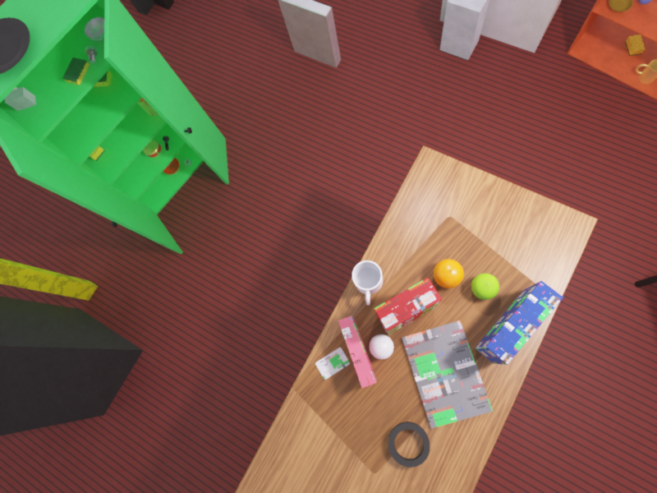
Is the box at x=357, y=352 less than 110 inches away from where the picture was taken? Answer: yes
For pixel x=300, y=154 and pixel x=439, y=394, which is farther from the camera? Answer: Pixel x=300, y=154 is more distant.
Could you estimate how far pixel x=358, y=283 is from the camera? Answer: It's roughly 50.6 inches from the lens.
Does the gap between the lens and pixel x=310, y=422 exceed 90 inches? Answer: no
